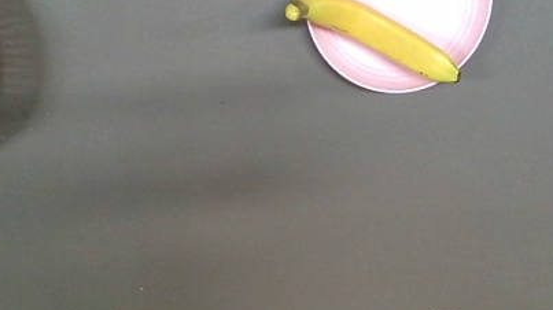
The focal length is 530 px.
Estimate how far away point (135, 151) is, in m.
0.63
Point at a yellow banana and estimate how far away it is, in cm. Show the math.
Pixel: (324, 7)
Edges: (370, 47), (384, 16)
Apparent size = sqrt((384 - 370)^2 + (47 - 16)^2) = 34 px
Actual size: about 3.5 cm
Distance = focal length * actual size / apparent size = 530 * 3.5 / 34 = 54.6 cm
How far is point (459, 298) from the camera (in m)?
0.67
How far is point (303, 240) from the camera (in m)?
0.66
